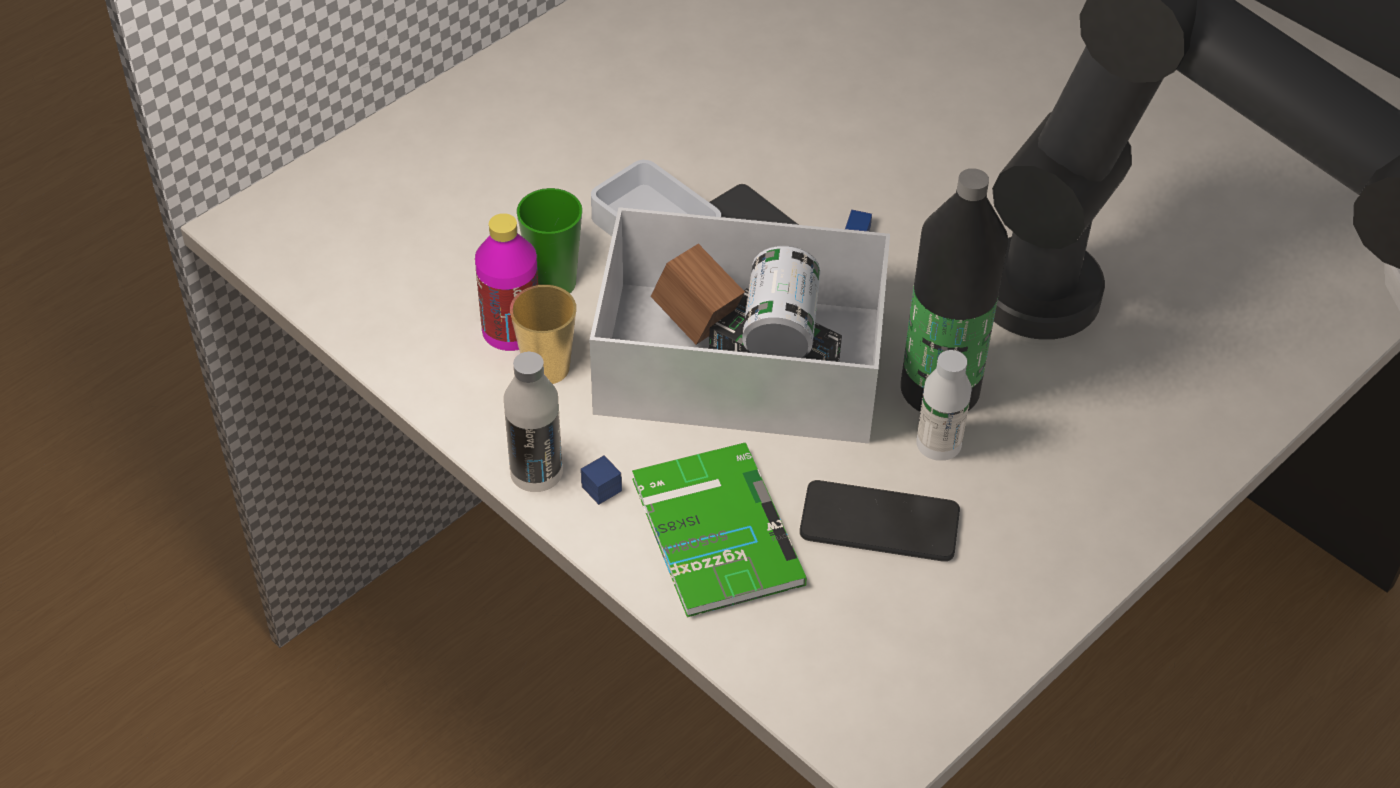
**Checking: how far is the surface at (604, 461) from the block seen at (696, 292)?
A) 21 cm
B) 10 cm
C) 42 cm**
A

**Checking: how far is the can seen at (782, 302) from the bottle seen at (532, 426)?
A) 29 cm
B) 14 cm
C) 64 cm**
A

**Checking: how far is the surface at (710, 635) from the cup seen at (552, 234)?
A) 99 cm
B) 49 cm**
B

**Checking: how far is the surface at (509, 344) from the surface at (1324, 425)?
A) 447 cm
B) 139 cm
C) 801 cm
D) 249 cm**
B

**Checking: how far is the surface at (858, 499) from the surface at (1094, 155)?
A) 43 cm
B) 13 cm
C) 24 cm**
A

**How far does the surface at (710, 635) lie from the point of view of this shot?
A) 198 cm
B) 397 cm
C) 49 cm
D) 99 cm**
A

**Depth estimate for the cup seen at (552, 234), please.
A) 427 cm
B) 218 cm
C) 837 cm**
B

